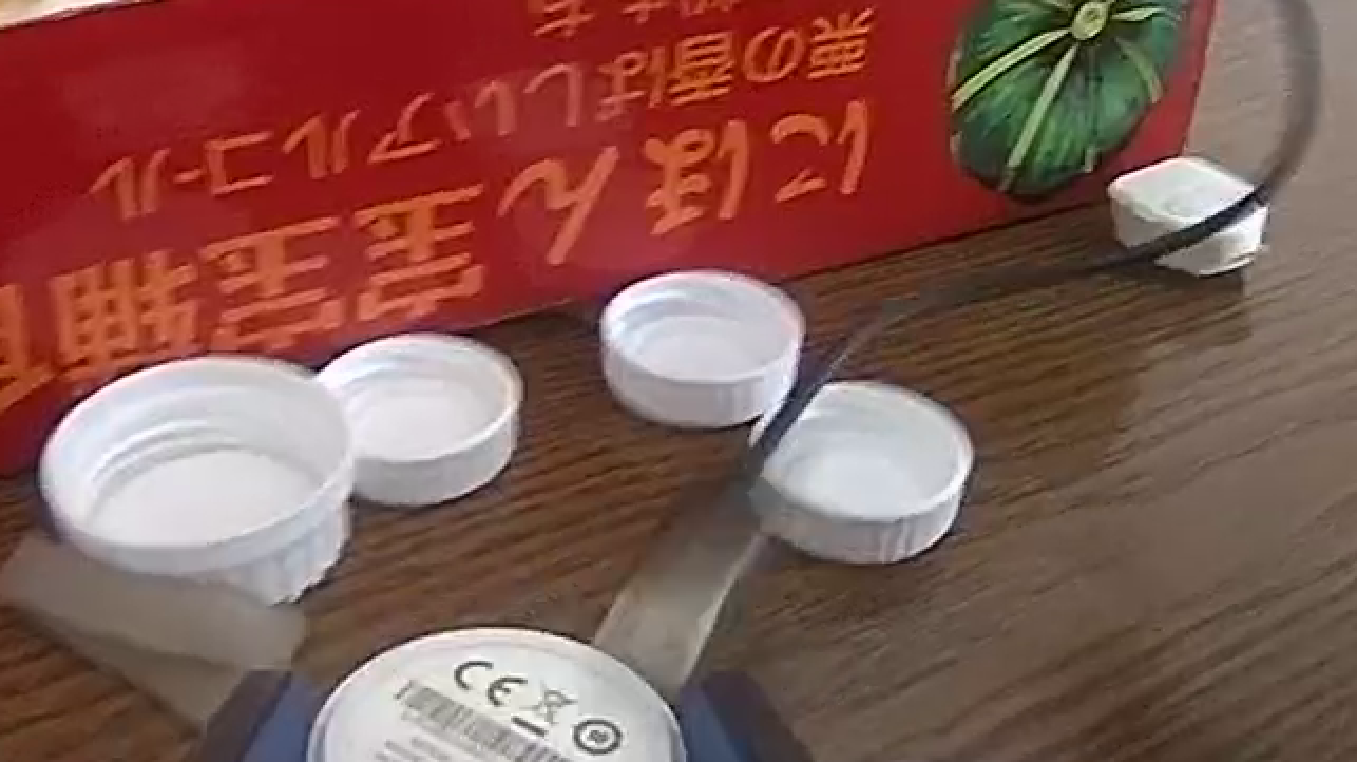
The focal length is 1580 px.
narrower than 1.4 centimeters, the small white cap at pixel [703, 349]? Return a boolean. False
